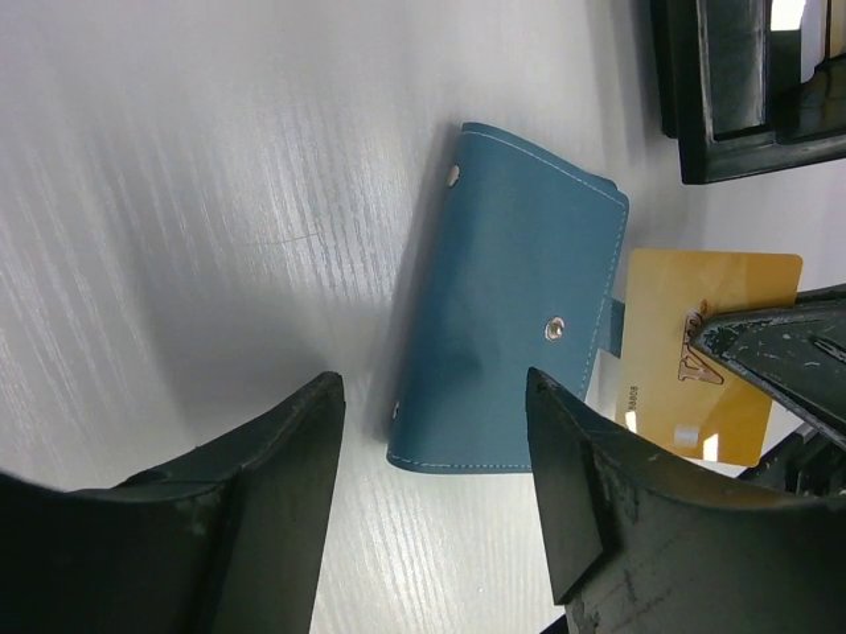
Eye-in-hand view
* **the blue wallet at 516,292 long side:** 10.7 centimeters
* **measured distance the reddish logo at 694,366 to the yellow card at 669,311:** 2.3 centimeters
